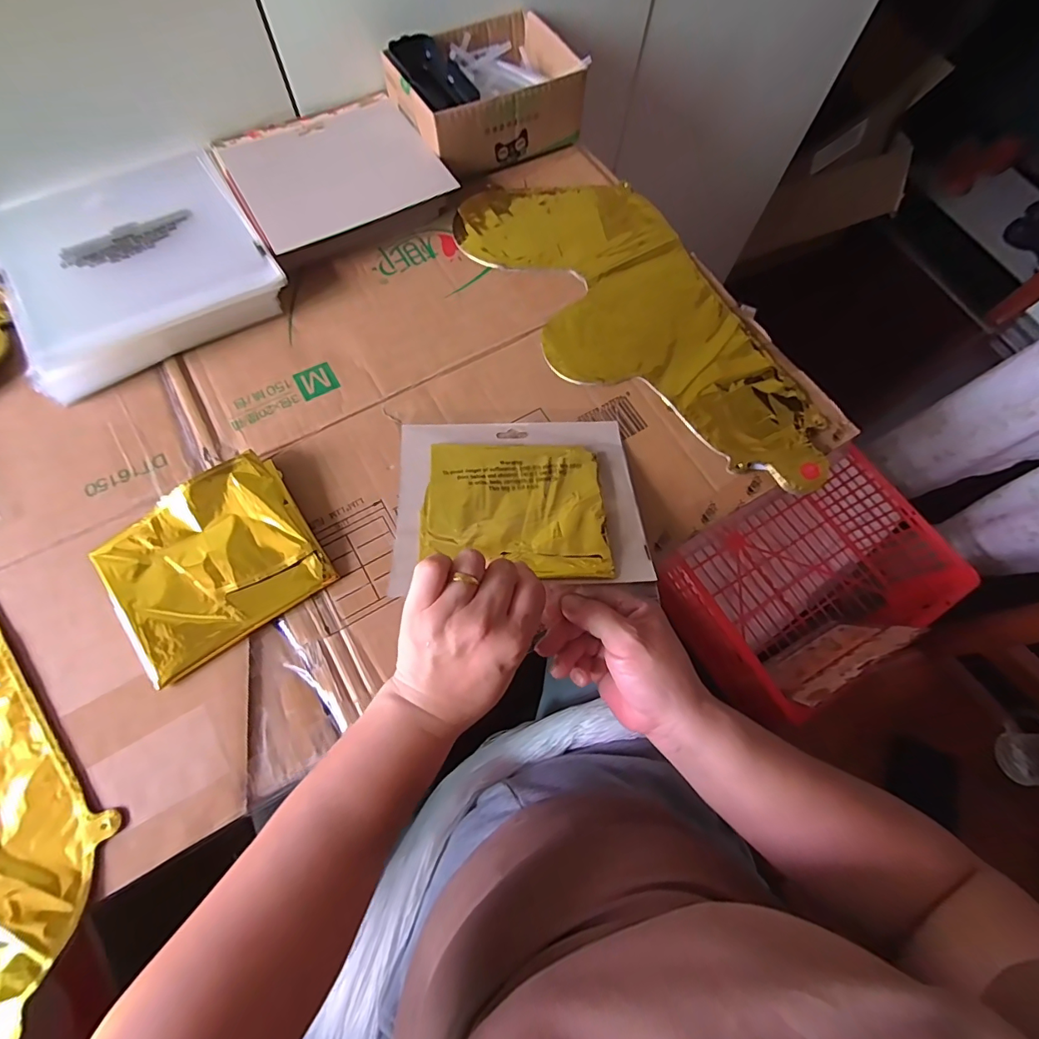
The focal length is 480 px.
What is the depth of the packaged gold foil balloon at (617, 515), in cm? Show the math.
Edges: (397, 514), (637, 500)
Physical span ≈ 19.5 cm
Span in the image = √((637 − 397)² + (514 − 500)²) = 240 px
Depth = focal length × physical span / span in the image = 480 × 19.5 / 240 = 39.0 cm
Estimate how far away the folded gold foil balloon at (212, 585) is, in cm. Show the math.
Edges: (118, 618), (297, 505)
Physical span ≈ 15.9 cm
Span in the image = √((297 − 118)² + (618 − 505)²) = 212 px
Depth = focal length × physical span / span in the image = 480 × 15.9 / 212 = 36.0 cm
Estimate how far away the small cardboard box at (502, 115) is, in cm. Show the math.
Edges: (405, 116), (588, 63)
Physical span ≈ 21.1 cm
Span in the image = √((588 − 405)² + (116 − 63)²) = 191 px
Depth = focal length × physical span / span in the image = 480 × 21.1 / 191 = 53.0 cm
